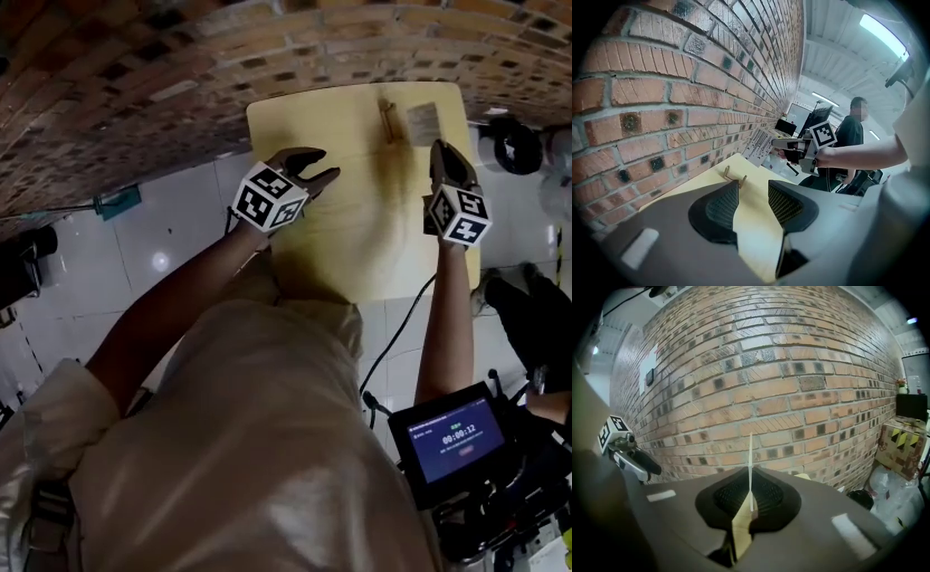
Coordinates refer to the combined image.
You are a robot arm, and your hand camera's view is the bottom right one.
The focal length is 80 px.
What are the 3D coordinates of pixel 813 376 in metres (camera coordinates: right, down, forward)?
(0.230, -0.182, 0.243)

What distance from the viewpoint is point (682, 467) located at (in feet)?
1.295

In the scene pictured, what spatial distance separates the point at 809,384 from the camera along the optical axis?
0.252 metres

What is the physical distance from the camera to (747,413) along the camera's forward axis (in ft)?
0.968

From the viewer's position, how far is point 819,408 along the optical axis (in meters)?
0.266

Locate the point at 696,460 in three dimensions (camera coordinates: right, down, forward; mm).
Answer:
(-272, 170, 365)

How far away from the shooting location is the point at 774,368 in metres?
0.253

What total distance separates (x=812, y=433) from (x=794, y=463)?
148mm

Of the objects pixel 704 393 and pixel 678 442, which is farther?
pixel 678 442

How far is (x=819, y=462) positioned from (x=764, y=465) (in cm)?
26.2

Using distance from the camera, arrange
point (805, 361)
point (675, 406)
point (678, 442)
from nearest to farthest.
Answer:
1. point (805, 361)
2. point (675, 406)
3. point (678, 442)

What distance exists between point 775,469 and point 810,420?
247mm

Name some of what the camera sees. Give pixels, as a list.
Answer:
- card [750,454]

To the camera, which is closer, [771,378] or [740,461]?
[771,378]

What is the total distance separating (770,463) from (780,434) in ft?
0.441

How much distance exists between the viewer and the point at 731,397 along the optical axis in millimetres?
288

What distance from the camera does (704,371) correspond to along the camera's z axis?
0.890ft

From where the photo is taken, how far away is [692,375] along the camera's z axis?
277 mm
